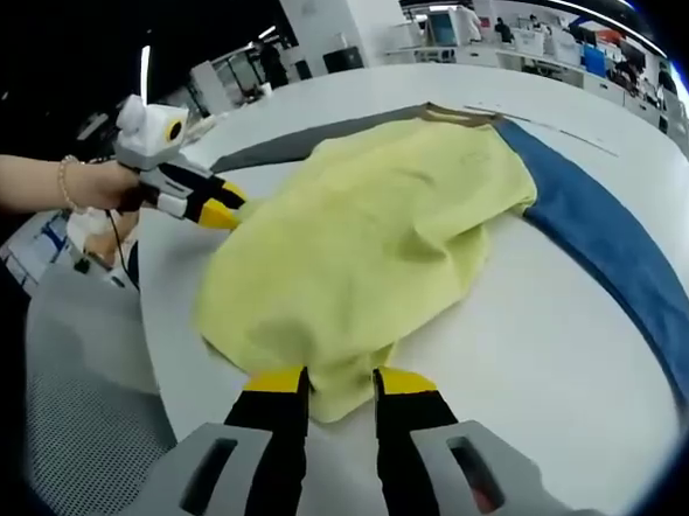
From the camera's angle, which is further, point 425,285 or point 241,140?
point 241,140

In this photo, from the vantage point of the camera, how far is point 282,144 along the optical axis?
1.379 ft

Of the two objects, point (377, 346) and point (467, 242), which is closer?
point (377, 346)

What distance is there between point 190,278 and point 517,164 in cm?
36.8

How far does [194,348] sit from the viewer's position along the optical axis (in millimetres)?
171

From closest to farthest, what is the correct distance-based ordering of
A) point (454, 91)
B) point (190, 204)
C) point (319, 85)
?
1. point (190, 204)
2. point (454, 91)
3. point (319, 85)

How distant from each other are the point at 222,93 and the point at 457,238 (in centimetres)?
680.8

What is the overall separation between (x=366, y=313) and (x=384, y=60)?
118.91 inches

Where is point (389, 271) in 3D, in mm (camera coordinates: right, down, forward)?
(26, 8, 143)

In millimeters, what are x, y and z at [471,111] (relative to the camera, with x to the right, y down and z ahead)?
(210, -242, 317)

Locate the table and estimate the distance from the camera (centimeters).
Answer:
(519,351), 10.4 centimeters

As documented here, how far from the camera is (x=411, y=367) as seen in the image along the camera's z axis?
12.1cm

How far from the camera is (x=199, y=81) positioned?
4125 mm

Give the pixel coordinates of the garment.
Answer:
(367, 236)

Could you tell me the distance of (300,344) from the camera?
0.449 feet

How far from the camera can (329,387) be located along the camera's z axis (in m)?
0.105

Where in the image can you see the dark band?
(286,144)

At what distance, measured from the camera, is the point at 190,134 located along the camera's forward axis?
3.437 feet

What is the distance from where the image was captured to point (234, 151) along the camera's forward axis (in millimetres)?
520

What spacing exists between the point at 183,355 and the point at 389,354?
0.173 m
